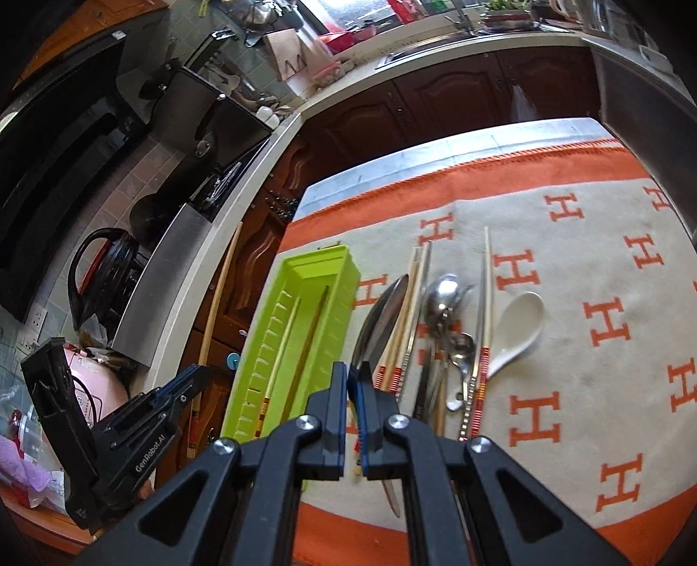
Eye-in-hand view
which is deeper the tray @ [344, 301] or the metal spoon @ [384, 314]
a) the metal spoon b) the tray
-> b
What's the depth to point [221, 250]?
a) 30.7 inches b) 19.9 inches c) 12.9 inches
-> b
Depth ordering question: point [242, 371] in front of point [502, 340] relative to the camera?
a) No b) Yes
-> a
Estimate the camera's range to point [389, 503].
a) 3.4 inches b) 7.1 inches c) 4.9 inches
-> b
